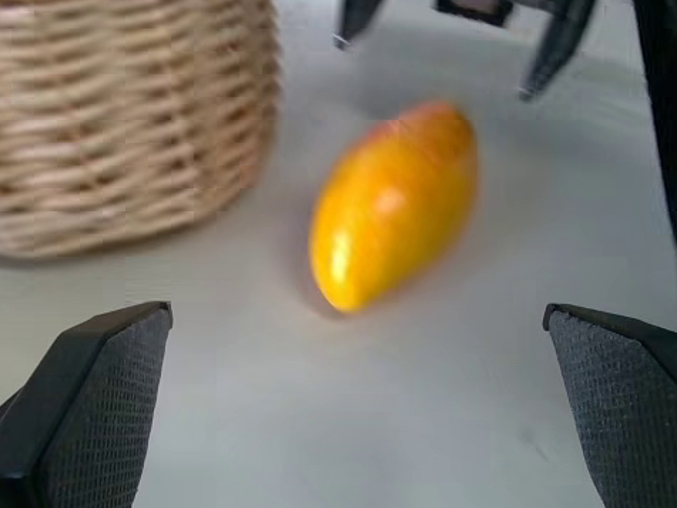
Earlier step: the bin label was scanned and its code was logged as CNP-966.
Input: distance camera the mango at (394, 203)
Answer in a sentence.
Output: Relative to the camera, the mango at (394, 203) sits at a depth of 0.21 metres.
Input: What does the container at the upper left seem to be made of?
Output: Woven wicker
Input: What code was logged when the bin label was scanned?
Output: The code logged from the bin label was CNP-966.
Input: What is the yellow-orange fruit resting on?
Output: A pale grey flat surface
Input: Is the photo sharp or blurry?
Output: The photo is rather blurry, with soft edges on the objects.
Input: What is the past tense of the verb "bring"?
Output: Brought
